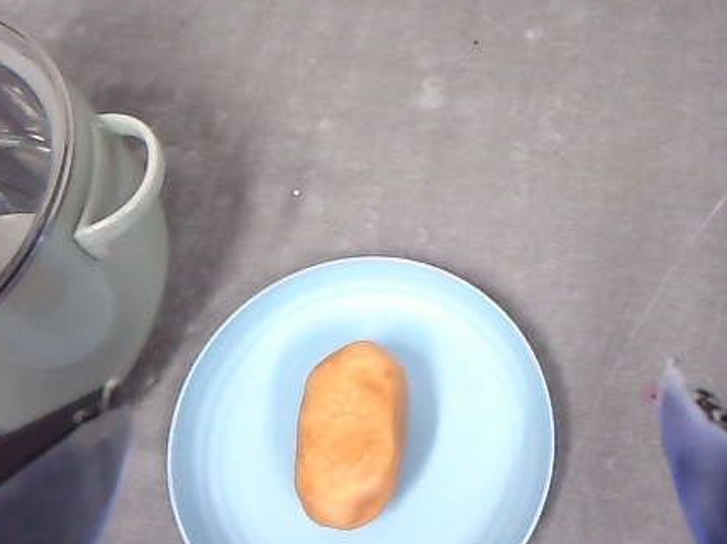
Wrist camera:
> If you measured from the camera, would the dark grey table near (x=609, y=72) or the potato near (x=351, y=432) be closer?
potato
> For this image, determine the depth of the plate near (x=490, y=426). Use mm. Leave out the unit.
408
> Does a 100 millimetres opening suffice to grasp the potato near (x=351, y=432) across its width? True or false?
true
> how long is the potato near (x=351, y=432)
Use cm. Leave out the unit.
8.9
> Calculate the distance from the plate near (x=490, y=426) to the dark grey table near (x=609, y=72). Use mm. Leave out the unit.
257
